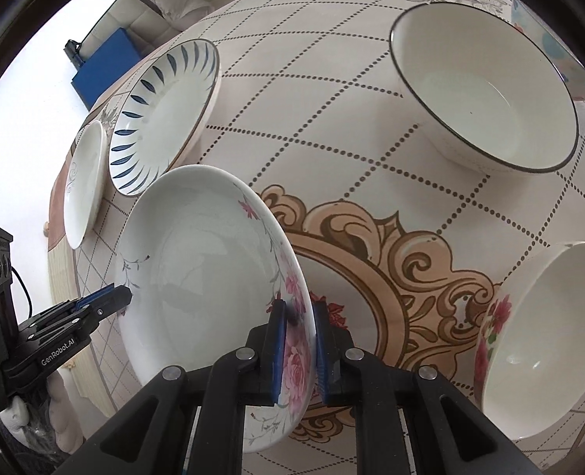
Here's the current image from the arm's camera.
[request] Are the camera and pixel (x=361, y=231) separated by more than 30 cm? Yes or no?
[reply] No.
[request] is pixel (x=404, y=293) further away than 20 cm from cam
Yes or no?
[reply] No.
[request] Need to know the nearer one: pixel (x=172, y=105) or pixel (x=191, y=303).
[reply] Pixel (x=191, y=303).
[request] Distance of pixel (x=191, y=298) from the lens?
[reply] 17.5 cm.
[request] pixel (x=275, y=340) further from lens than pixel (x=374, y=131)
Yes or no?
[reply] No.
